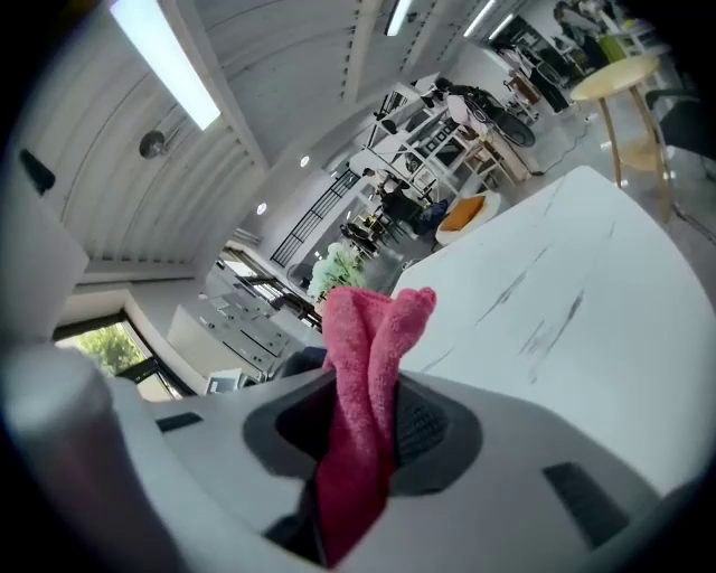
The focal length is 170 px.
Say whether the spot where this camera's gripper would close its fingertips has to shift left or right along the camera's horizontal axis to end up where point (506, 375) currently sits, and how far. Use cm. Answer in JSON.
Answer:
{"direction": "right", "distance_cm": 18.8}

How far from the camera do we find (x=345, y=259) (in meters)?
0.460

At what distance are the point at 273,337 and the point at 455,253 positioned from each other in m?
1.795

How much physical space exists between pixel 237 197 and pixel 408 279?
8.781 feet

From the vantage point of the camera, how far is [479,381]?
0.191 metres

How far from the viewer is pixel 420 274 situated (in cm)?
58.8

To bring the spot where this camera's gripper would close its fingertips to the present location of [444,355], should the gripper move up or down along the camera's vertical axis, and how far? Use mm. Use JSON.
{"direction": "down", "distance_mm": 76}

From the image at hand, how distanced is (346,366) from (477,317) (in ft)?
0.916

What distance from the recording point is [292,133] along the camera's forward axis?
2005 mm

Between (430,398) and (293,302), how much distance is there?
3.739m

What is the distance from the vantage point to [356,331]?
99 mm

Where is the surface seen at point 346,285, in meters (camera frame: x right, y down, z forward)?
(-0.049, 0.004, 0.442)

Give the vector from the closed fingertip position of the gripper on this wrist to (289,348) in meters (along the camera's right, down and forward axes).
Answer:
(-0.790, 0.621, 1.519)

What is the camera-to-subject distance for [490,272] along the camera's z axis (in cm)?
30.2

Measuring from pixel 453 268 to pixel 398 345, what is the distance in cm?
42.1

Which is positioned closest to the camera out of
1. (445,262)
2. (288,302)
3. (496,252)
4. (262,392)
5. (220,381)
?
(262,392)

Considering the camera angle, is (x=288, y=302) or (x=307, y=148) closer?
(x=307, y=148)

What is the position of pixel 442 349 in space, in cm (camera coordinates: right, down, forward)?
(14.6, 12.3, 29.2)

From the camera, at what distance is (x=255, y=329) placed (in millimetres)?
1485

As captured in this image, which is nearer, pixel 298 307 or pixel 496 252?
pixel 496 252

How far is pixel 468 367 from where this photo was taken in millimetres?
221

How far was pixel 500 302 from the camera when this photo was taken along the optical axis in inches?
9.47

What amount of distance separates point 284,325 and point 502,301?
221.5cm

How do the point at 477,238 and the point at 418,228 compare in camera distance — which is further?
the point at 418,228

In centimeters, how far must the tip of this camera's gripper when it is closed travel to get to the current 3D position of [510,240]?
40.3

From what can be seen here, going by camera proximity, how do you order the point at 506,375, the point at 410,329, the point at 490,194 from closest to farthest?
the point at 410,329 < the point at 506,375 < the point at 490,194

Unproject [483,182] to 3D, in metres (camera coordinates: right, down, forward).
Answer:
(1.597, -1.368, 1.792)
